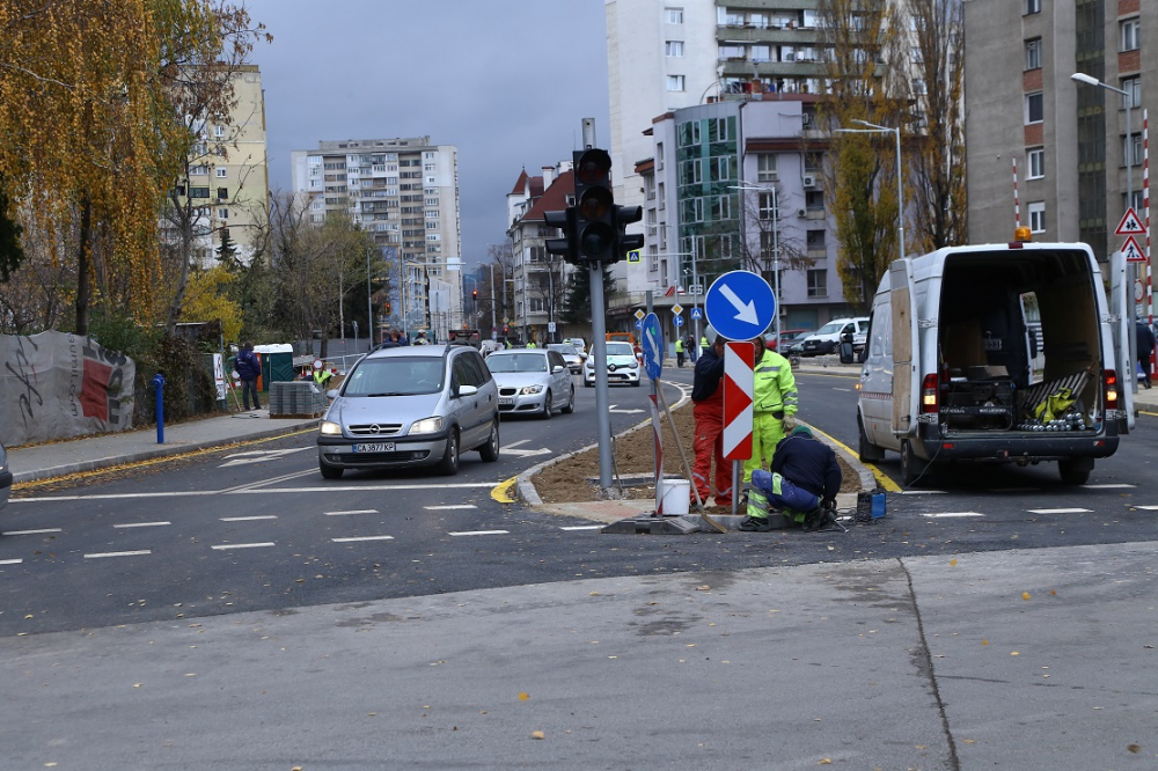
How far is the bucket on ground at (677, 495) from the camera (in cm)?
1215.6
